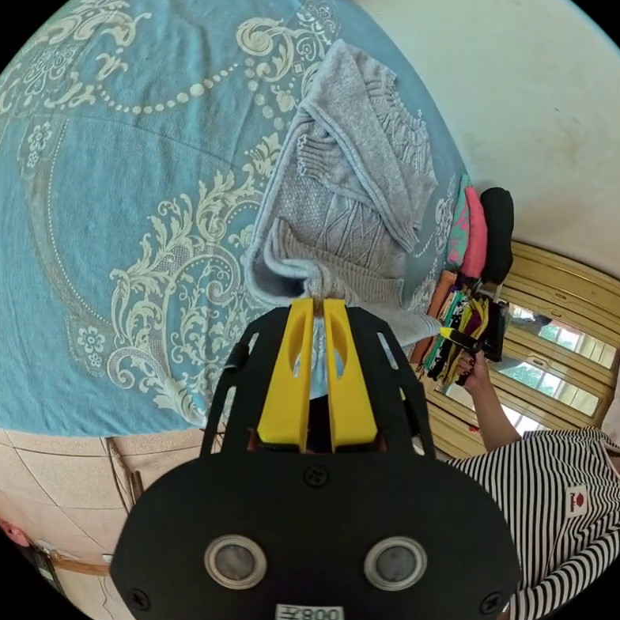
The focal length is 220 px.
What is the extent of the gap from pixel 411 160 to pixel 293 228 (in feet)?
1.693

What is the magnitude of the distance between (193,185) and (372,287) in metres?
0.553

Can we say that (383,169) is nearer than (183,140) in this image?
No

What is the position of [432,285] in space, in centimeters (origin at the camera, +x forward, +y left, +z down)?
(107.0, -65.1, -12.8)

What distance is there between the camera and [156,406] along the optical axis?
0.363 m

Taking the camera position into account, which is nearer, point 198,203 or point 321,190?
point 198,203

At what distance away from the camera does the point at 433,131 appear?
2.089ft

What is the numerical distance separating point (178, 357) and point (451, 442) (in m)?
2.923

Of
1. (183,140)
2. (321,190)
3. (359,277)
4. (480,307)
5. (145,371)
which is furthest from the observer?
(480,307)

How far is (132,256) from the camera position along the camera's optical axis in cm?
27.3

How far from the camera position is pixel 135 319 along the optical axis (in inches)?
11.90

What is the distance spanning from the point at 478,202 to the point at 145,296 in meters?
1.407

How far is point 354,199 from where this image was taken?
1.611 ft

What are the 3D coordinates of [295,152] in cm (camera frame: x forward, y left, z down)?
(36.1, 2.9, -30.2)

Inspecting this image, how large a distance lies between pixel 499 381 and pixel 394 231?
225.8 centimetres

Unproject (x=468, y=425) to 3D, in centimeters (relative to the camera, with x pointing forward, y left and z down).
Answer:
(186.5, -174.0, 127.4)

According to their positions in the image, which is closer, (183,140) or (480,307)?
(183,140)

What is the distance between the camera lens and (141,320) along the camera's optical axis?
0.309 meters

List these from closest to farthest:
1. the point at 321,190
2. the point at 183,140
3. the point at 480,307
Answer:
the point at 183,140 < the point at 321,190 < the point at 480,307

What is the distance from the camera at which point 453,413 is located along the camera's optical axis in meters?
1.999

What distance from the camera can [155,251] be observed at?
0.966ft

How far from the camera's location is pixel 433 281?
1.074 metres

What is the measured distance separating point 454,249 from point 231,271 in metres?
1.142
